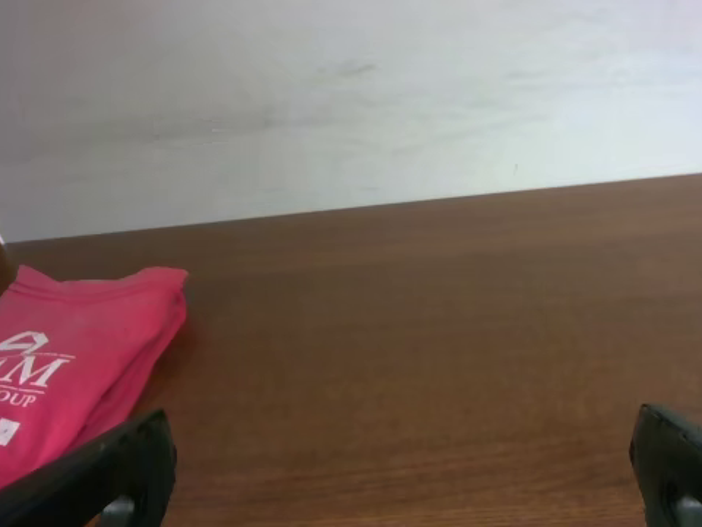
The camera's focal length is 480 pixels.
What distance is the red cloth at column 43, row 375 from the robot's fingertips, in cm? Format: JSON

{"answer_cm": 31.7}

